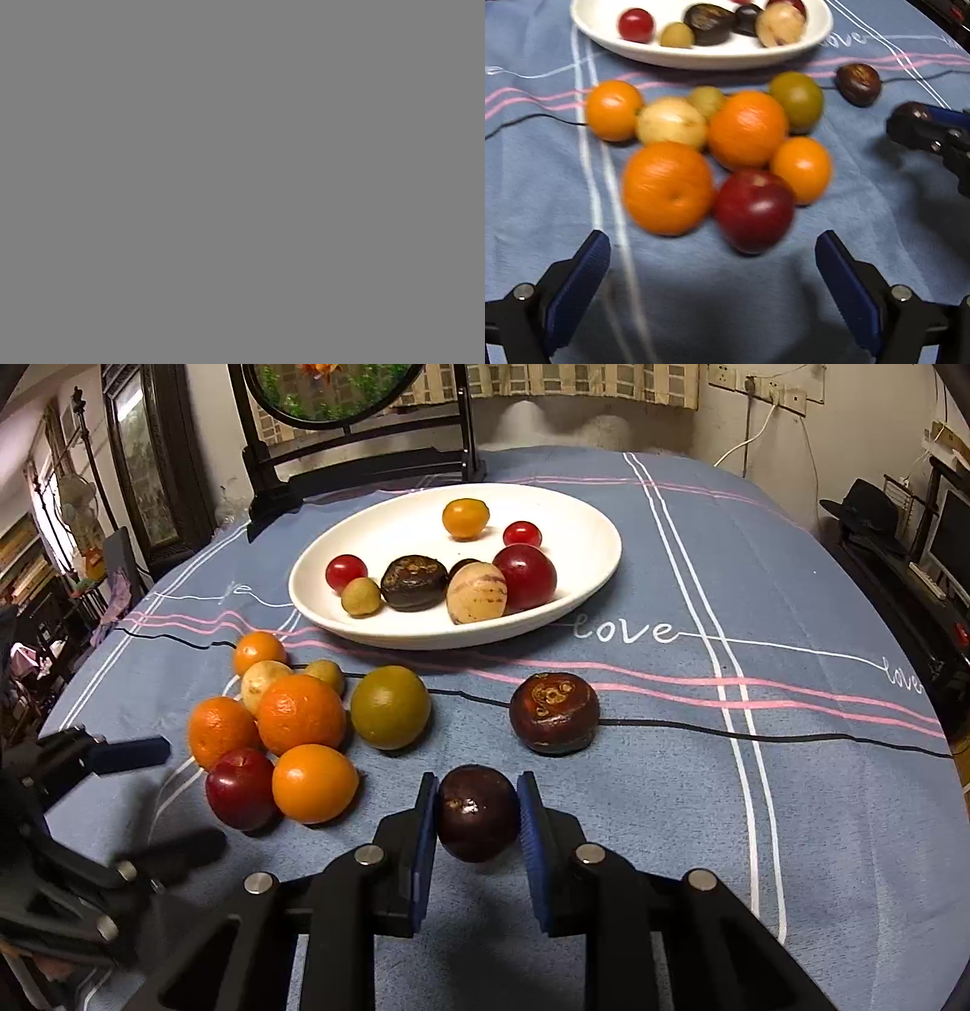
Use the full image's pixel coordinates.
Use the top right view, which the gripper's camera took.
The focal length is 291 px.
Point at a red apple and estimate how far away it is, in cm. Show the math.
Pixel: (754, 211)
Opposite edges: (724, 239), (783, 181)
Size in pixels = sqrt((783 - 724)^2 + (239 - 181)^2) = 83 px
Actual size ≈ 3.7 cm
Depth = focal length * actual size / size in pixels = 291 * 3.7 / 83 = 13.0 cm
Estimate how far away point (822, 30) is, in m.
0.216
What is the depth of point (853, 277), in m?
0.079
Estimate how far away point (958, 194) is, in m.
0.162
